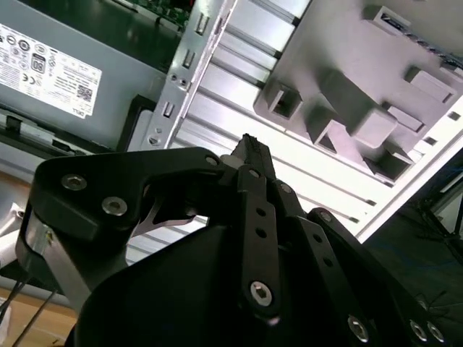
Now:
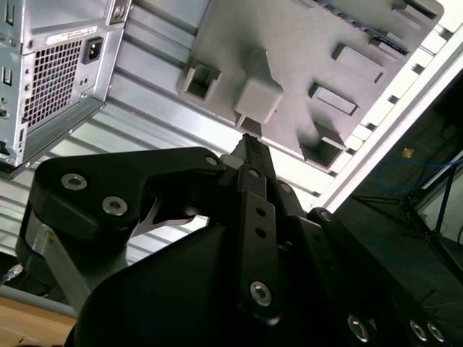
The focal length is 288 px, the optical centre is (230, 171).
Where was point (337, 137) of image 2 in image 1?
[402, 152]
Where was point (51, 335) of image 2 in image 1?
hidden
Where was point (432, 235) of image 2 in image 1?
[451, 237]
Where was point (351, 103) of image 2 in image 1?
[418, 121]
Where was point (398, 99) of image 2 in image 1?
[459, 116]
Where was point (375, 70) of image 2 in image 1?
[444, 91]
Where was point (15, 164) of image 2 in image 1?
hidden
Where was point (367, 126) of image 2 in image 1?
[427, 140]
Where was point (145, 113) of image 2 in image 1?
[219, 129]
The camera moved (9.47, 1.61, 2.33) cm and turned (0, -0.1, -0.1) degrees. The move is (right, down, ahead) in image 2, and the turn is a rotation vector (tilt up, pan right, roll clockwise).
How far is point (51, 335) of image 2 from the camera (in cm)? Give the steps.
Same point in image 1: hidden, so can't triangulate
Depth ≈ 86.7 cm
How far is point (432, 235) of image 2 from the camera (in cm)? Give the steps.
Same point in image 1: (451, 237)
Lens distortion: small
Without the rotation = (451, 237) rotated by (0, 0.1, 0.1) degrees = (452, 237)
Parallax in x = 452 − 432 = 20 px
Pixels from centre = 452 − 230 = 222 px
Depth = (focal length × move right − pixels from centre × move ahead) / parallax = (288 × 9.47 − 222 × 2.33) / 20 = (2727.36 − 517.26) / 20 = 2210.1 / 20 = 110.5 cm
